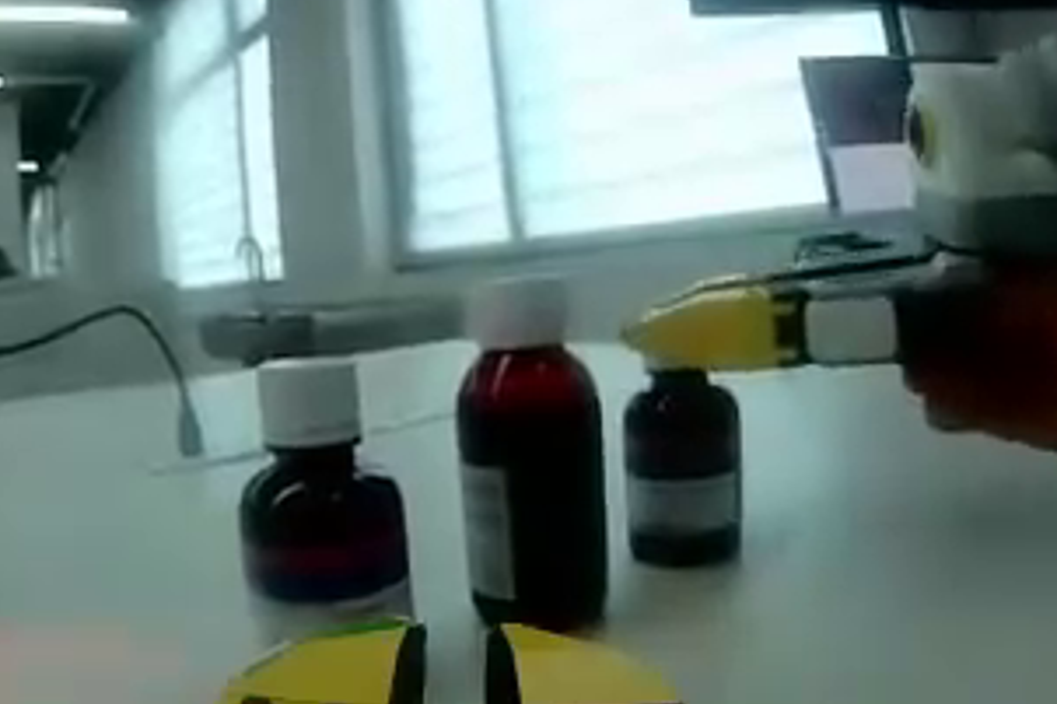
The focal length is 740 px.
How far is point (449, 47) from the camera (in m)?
2.040
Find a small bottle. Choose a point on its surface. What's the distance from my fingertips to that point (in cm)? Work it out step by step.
Where the fingertips would meet: at (417, 612), depth ≈ 12.4 cm
Small bottle: at (530, 422), depth ≈ 22.1 cm
Ahead = object depth - fingertip depth = 22.1 - 12.4 = 9.7 cm
Right of the fingertips ≈ 3.2 cm
Down from the fingertips ≈ -2.2 cm
Distance = √(ahead² + right² + down²) = √(9.7² + 3.2² + (-2.2)²) = 10.4 cm
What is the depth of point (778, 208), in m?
1.339
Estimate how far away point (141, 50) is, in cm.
407.3
